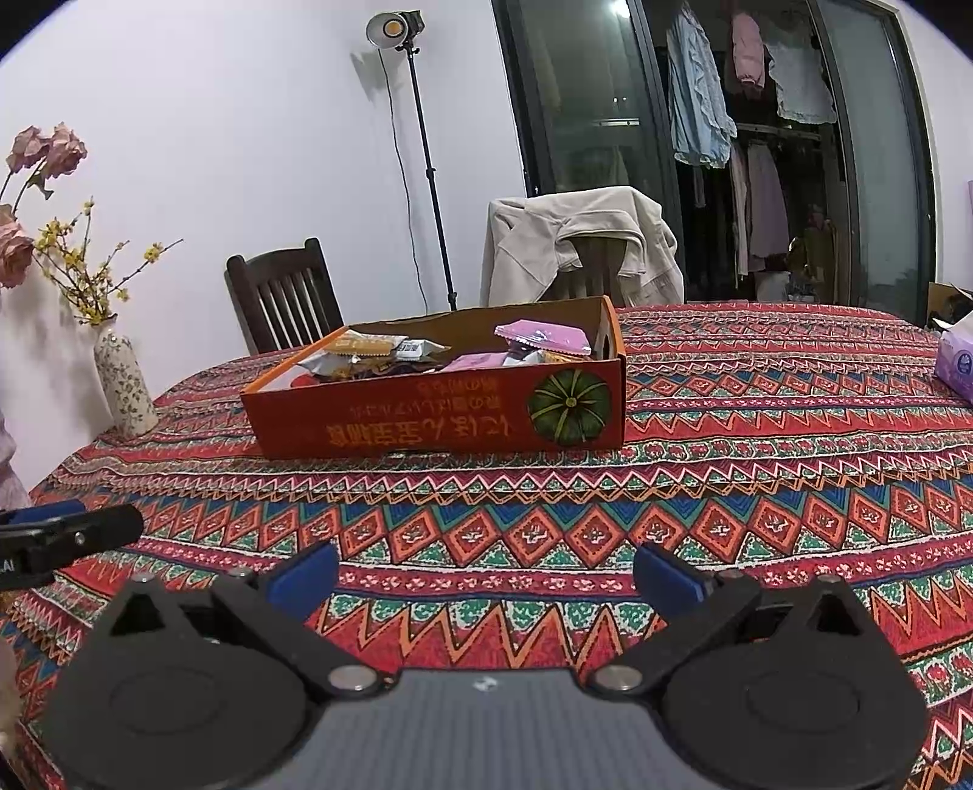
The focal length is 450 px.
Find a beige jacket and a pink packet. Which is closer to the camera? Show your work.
Beige jacket: pixel (528, 231), depth ≈ 115.6 cm
Pink packet: pixel (562, 338), depth ≈ 35.5 cm
Depths: 35.5 < 115.6
Closer: pink packet
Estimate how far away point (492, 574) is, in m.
0.23
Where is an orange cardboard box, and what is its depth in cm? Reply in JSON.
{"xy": [572, 404], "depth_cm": 30.8}
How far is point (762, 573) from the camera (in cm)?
19.0
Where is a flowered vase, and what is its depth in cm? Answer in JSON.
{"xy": [133, 412], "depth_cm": 53.2}
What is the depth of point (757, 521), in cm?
22.5
